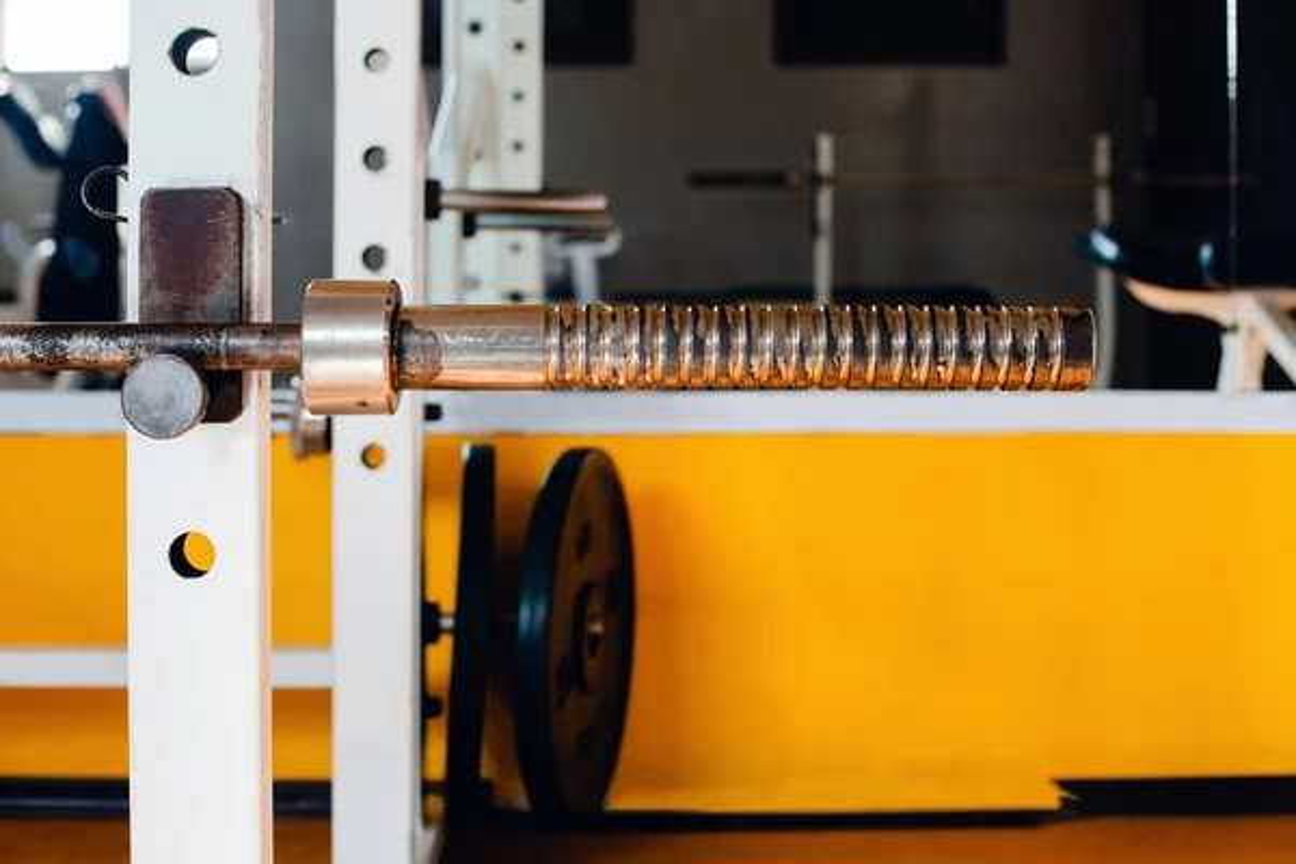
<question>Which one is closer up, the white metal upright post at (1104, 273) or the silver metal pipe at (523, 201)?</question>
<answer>the silver metal pipe</answer>
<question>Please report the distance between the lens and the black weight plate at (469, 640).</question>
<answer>129.5 centimeters</answer>
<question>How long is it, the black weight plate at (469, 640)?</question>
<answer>36.1 centimeters</answer>
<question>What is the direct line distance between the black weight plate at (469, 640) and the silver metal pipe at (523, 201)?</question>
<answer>40.3 centimeters</answer>
